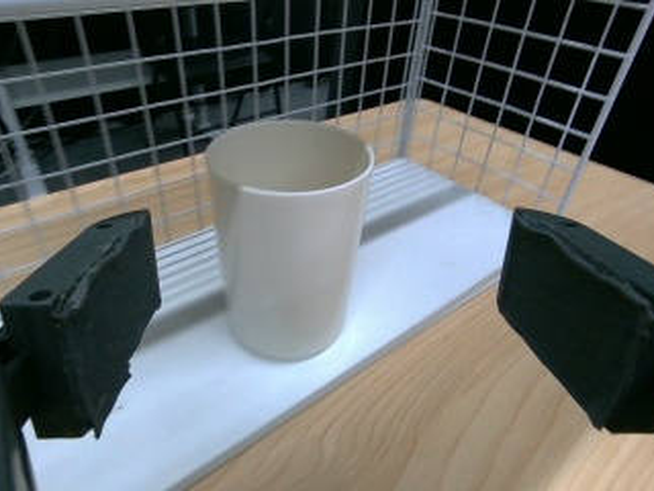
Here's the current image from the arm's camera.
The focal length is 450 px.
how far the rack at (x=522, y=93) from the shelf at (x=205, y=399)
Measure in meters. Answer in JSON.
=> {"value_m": 0.746}
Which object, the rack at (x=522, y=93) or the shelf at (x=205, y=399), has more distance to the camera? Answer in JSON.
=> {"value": "rack"}
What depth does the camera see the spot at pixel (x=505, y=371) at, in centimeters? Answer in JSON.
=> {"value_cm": 26.4}
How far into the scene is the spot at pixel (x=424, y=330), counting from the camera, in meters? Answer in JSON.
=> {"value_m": 0.282}
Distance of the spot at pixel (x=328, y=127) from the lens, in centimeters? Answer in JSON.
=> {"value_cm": 22.3}
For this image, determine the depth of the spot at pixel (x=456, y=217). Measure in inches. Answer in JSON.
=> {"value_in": 14.6}
